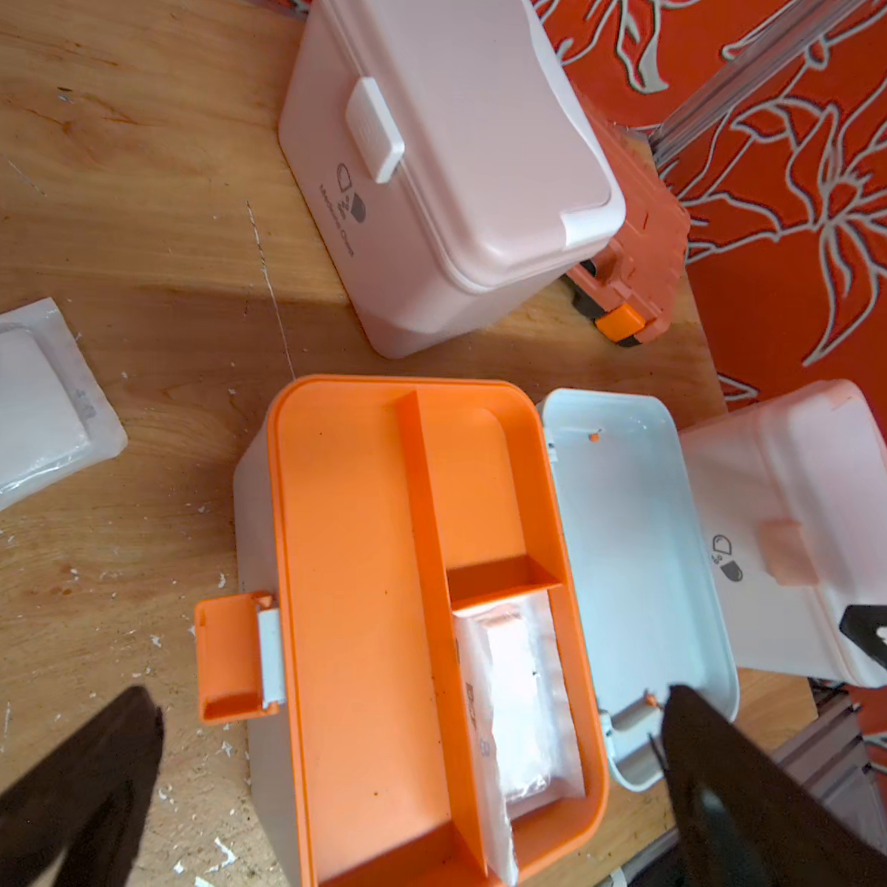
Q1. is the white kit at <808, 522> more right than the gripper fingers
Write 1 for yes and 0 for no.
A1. 1

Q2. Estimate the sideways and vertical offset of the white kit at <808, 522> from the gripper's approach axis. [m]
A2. 0.303 metres to the right, then 0.143 metres down

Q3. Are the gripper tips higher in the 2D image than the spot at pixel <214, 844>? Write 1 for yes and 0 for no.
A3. 1

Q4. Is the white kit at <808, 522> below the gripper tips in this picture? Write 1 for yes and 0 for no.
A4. 0

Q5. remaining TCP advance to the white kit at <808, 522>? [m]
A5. 0.246 metres

